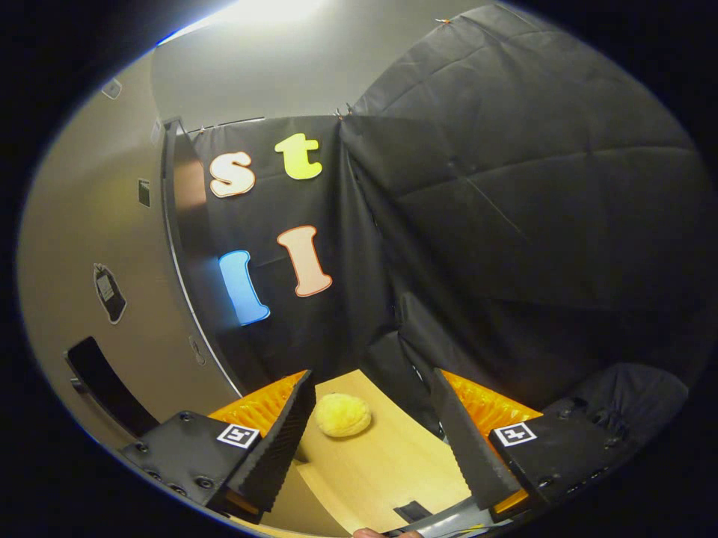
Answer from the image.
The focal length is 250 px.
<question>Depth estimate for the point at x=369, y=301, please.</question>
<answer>39.7 inches</answer>
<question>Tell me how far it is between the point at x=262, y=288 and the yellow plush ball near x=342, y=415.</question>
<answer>22.0 inches</answer>
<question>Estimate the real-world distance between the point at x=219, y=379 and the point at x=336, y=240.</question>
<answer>30.8 inches</answer>
